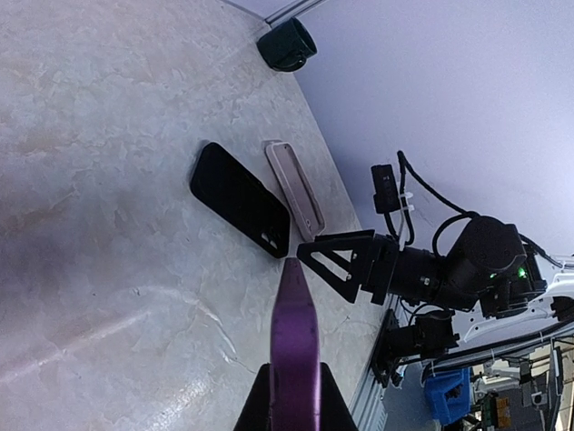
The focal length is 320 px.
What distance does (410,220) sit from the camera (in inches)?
12.79

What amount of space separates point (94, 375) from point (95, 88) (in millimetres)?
230

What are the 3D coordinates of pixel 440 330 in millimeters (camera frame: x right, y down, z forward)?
(281, 211, 519)

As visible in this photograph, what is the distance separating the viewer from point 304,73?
743 mm

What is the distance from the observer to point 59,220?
0.594 ft

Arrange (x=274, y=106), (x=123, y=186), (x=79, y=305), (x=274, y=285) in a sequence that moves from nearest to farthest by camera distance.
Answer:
(x=79, y=305) → (x=123, y=186) → (x=274, y=285) → (x=274, y=106)

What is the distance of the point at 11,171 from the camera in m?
0.156

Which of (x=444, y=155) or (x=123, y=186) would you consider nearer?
(x=123, y=186)

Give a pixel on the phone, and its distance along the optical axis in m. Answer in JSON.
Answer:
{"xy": [241, 200], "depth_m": 0.354}

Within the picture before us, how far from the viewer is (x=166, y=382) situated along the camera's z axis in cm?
20.8

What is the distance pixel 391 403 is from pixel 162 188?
22.35 inches

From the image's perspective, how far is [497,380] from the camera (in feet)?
3.281

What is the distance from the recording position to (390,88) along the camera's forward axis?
26.18 inches

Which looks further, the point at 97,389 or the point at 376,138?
the point at 376,138

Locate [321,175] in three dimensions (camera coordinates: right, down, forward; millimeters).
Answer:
(64, -76, 598)

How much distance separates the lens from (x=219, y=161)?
1.114 ft

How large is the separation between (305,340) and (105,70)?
0.300 m

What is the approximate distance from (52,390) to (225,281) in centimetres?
18.9
